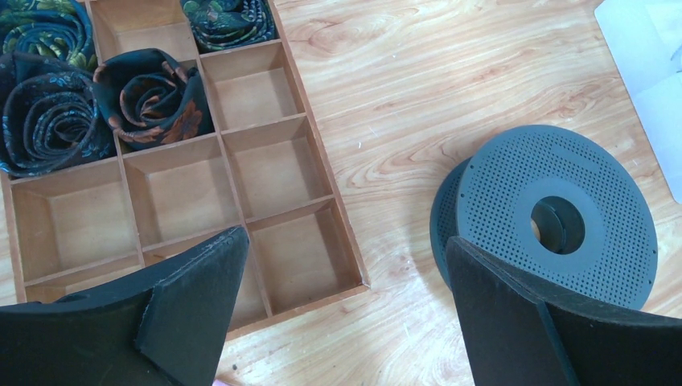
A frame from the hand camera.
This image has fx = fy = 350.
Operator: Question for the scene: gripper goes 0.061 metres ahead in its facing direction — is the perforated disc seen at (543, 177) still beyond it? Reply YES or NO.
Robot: YES
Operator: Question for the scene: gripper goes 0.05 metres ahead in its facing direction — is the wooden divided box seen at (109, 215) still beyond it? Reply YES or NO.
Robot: YES
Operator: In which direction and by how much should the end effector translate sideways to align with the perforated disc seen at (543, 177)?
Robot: 0.183 metres to the right
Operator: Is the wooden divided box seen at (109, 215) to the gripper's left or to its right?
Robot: Left
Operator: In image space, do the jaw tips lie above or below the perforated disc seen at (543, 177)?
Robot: Below
